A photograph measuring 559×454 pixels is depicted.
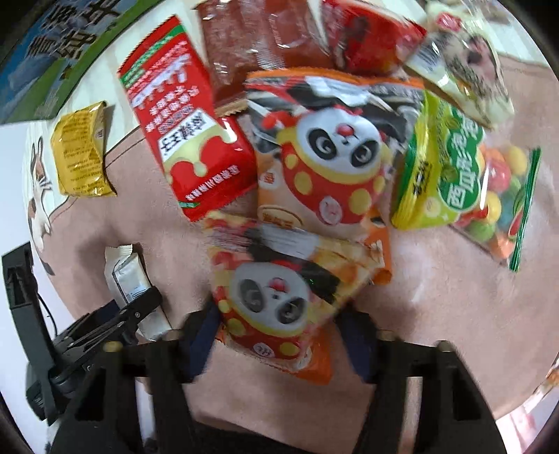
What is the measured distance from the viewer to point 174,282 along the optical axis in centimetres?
13.7
